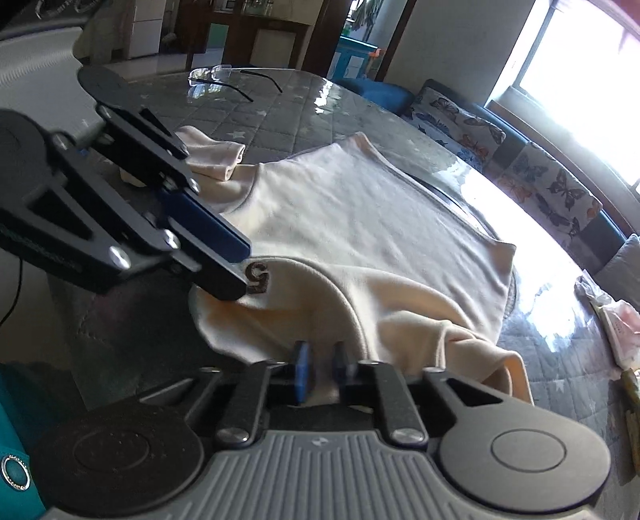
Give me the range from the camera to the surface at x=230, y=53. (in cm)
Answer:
228.7 cm
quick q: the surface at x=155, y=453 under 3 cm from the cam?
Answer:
nope
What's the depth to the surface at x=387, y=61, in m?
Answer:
1.785 m
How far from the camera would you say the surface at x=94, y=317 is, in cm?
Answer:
14.9 cm
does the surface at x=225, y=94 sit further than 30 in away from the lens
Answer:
nope
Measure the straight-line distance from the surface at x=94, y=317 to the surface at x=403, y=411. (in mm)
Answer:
184 mm
